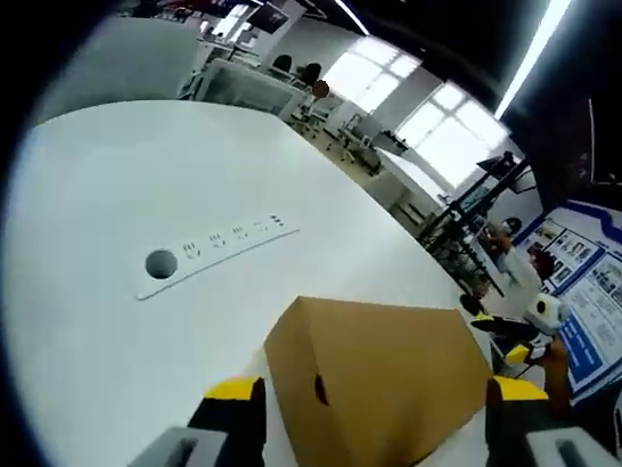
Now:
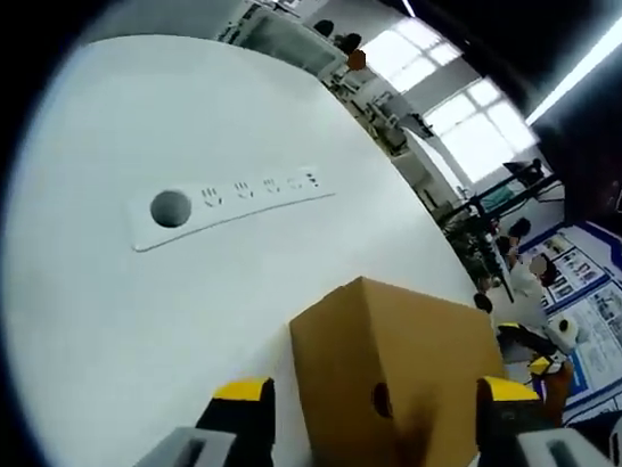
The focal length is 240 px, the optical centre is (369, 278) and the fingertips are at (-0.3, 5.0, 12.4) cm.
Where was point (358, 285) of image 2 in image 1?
[298, 304]
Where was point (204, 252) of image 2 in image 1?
[192, 294]
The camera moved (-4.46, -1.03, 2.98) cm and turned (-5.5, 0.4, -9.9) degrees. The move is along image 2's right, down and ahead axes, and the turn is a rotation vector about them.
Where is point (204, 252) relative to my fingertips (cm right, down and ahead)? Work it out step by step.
Match in image 1: (192, 294)
Lens distortion: too large to triangulate
Estimated depth: about 16.1 cm
Right of the camera: about -13.5 cm
Down from the camera: about -2.1 cm
Offset = (right, down, depth) - fingertips = (-13.5, -2.1, 16.1) - (-0.3, 5.0, 12.4) = (-13.2, -7.1, 3.7) cm
Between the fingers? no
